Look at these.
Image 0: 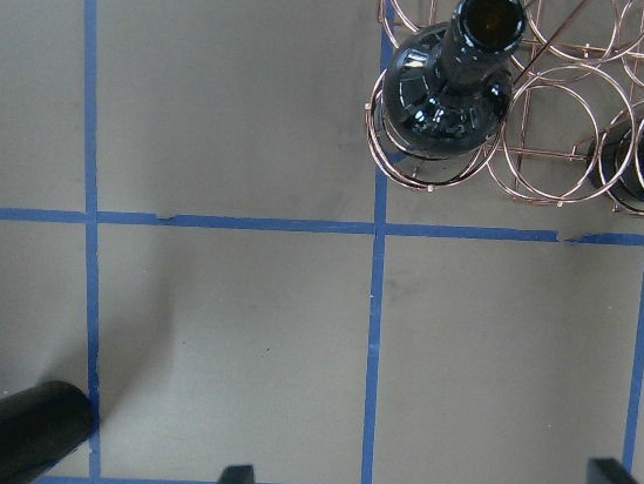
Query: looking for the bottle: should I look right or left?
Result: right
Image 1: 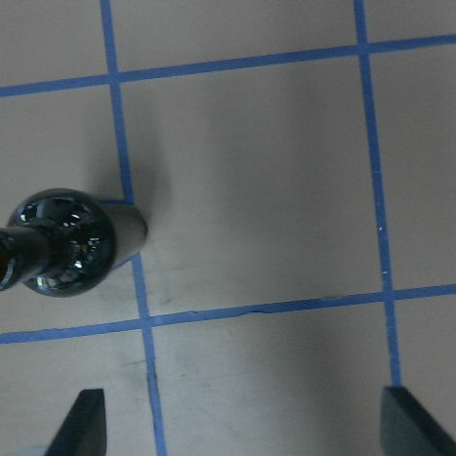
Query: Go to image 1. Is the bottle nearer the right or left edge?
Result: left
